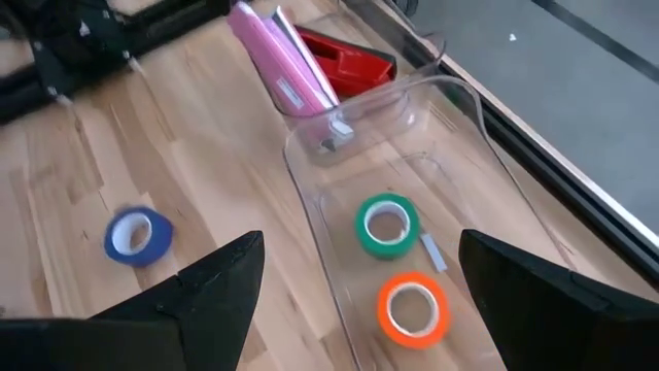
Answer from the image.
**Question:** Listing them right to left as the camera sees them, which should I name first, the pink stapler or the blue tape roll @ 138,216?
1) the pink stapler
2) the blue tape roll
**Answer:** 1

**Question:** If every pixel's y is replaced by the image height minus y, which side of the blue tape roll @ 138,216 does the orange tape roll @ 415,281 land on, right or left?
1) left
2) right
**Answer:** 2

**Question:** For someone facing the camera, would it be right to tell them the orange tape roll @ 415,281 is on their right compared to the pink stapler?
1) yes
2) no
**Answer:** 2

